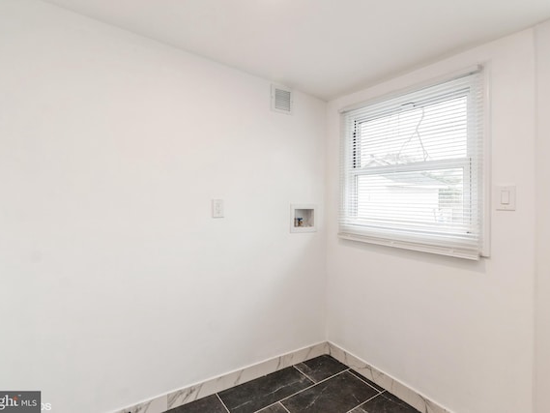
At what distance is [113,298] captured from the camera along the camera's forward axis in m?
1.63

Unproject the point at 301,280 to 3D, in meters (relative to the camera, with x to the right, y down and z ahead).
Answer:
(0.23, 0.63, 2.40)

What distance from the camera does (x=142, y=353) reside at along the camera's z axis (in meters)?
1.72

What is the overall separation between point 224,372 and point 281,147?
1731mm

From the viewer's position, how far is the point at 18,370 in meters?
1.42

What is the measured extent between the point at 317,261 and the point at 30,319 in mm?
1927

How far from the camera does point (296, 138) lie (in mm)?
2359

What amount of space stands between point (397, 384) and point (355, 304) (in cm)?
60

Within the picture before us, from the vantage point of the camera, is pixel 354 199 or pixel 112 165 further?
pixel 354 199

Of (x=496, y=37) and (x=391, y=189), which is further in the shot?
(x=391, y=189)

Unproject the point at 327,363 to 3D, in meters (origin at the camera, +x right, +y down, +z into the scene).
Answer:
(0.44, 1.33, 2.36)

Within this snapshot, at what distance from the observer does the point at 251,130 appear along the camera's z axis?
6.95 ft

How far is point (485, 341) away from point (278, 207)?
1.56 meters

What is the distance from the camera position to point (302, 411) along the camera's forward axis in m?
1.77

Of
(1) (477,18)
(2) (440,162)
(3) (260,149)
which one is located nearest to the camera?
(1) (477,18)

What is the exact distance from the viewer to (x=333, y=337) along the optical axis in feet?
8.15

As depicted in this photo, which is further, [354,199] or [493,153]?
[354,199]

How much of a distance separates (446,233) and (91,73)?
7.44ft

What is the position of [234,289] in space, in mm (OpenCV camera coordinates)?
(-292, 604, 2047)

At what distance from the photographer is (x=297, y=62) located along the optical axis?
1.90 metres

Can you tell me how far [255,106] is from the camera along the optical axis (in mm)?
2130

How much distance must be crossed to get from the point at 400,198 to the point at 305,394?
5.03 feet

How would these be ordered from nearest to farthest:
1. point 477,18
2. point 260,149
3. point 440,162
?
1. point 477,18
2. point 440,162
3. point 260,149
